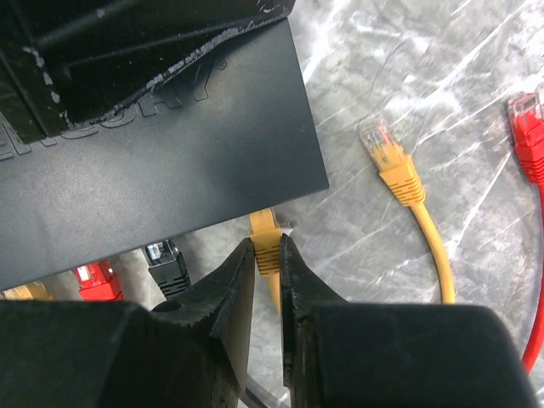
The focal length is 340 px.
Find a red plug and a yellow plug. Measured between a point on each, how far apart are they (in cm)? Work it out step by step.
Red plug: pixel (99, 282), depth ≈ 13.6 cm
Yellow plug: pixel (399, 174), depth ≈ 14.7 cm
Offset in the image plane ≈ 13.5 cm
Depth offset = 14.7 - 13.6 = 1.1 cm
Total distance = √(offset in the image plane² + depth offset²) = √(13.5² + 1.1²) = 13.5 cm
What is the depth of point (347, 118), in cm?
14.9
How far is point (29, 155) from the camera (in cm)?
11.1
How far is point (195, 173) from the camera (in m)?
0.12
